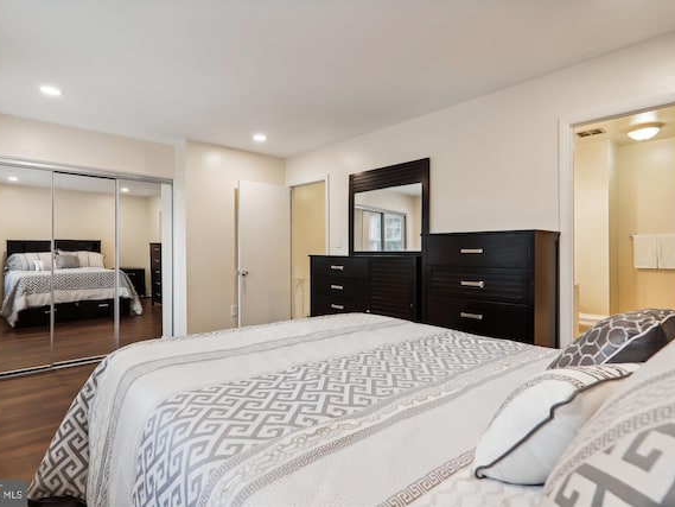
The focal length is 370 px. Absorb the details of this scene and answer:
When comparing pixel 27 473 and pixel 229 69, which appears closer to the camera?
pixel 27 473

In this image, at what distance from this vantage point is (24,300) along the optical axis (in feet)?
11.4

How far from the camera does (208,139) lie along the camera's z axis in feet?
13.8

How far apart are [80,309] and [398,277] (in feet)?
10.8

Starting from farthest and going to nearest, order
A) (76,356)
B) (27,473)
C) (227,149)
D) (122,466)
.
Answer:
1. (227,149)
2. (76,356)
3. (27,473)
4. (122,466)

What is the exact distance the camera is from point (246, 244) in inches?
179

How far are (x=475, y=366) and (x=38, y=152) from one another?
4.25 m

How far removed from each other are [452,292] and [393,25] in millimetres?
1832

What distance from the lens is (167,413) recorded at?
100cm

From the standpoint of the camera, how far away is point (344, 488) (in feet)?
2.26

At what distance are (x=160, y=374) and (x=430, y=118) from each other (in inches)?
124

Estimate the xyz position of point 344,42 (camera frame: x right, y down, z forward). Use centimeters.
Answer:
(4, -130, 228)

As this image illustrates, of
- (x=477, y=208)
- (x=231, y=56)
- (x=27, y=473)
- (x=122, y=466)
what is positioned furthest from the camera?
(x=477, y=208)

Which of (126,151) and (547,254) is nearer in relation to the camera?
(547,254)

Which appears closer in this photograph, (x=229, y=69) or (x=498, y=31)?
(x=498, y=31)

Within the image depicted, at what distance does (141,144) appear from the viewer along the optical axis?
13.6ft

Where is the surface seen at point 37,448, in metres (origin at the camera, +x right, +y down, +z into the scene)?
(-1.76, 1.14, 2.11)

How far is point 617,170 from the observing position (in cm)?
452

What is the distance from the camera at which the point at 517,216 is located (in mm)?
2923

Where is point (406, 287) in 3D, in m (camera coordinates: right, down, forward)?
(0.60, 0.30, 3.25)

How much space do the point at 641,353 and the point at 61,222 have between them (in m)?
4.49

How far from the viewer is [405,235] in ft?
12.3

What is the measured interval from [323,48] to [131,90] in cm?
166
